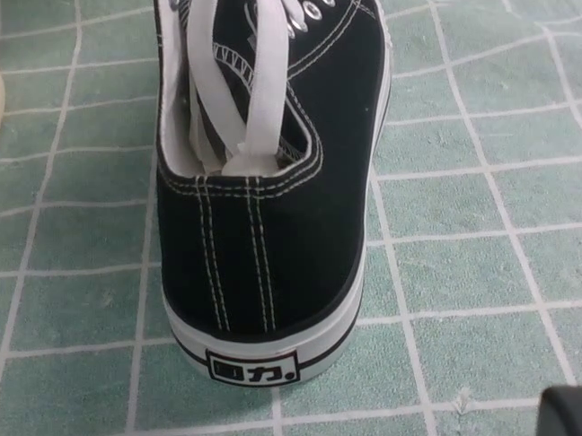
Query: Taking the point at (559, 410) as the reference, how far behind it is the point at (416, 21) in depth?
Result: 335mm.
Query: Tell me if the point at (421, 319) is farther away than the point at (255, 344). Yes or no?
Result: Yes.
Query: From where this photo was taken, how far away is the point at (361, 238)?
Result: 277mm.
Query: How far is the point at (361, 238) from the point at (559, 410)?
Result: 177mm.
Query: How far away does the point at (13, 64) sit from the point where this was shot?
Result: 442mm.
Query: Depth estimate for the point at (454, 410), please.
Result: 262mm.
